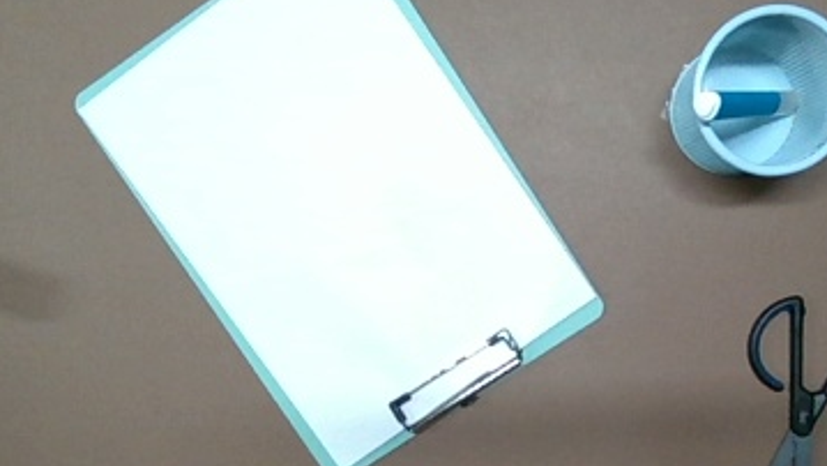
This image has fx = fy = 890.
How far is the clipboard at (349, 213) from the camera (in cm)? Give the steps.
True size: about 30.9 cm
Opposite edges: (208, 2), (472, 397)
Size in pixels = sqrt((472 - 208)^2 + (397 - 2)^2) = 475 px
Distance from the camera = focal length * true size / size in pixels = 890 * 30.9 / 475 = 57.9 cm
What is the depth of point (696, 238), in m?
0.588
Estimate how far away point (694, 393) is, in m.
0.602
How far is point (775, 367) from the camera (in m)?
0.598
